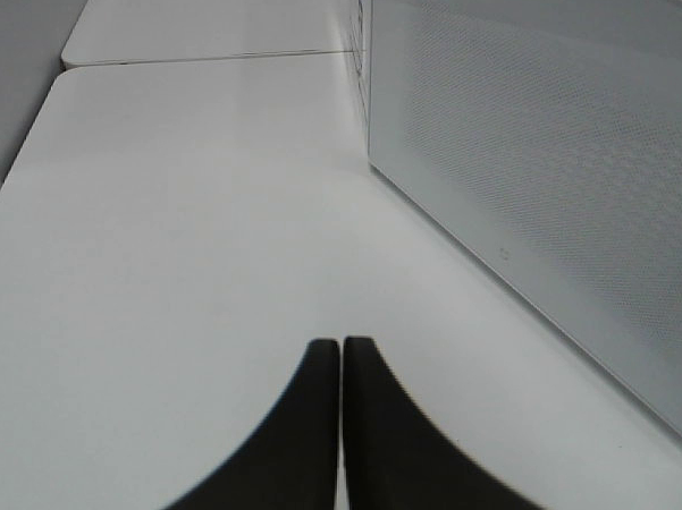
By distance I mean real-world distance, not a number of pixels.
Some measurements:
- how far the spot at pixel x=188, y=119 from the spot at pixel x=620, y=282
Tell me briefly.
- I get 46.7 cm.
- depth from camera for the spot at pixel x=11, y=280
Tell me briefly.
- Close to 47.3 cm.
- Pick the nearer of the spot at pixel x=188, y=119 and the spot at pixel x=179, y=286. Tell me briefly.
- I'd say the spot at pixel x=179, y=286.
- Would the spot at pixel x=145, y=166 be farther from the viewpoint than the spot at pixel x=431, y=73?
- Yep
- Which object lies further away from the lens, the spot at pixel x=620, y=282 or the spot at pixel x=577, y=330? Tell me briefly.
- Looks like the spot at pixel x=577, y=330.
